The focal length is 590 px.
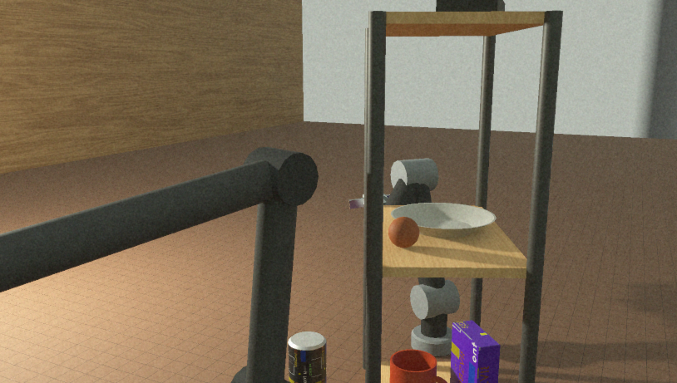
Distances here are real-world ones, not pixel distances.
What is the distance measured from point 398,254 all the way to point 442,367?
0.429 meters

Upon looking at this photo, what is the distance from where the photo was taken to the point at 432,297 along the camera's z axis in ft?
3.879

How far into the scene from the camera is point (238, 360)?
1191mm

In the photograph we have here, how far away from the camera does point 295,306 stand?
145.4 centimetres

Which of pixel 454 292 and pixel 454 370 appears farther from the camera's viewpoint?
pixel 454 292

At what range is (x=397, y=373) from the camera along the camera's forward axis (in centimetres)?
93.6

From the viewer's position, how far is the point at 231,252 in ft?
6.131

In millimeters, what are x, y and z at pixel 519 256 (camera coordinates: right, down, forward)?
(248, 89, 801)

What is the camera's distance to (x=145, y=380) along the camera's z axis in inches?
44.02

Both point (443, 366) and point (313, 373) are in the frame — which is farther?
point (443, 366)

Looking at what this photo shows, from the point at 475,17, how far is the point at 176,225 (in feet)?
1.384

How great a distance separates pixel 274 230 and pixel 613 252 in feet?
4.823

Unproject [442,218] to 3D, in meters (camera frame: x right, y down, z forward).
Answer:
(0.173, 0.045, 0.981)

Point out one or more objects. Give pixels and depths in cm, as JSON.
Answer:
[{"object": "plate", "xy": [445, 218], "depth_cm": 97.8}, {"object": "ball", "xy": [403, 232], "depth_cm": 81.5}, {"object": "box", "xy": [470, 2], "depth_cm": 72.2}]

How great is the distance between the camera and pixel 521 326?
1344 millimetres

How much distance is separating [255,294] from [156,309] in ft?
2.477

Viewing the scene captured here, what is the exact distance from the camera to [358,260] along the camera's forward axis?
1795 mm

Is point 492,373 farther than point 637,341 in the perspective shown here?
No
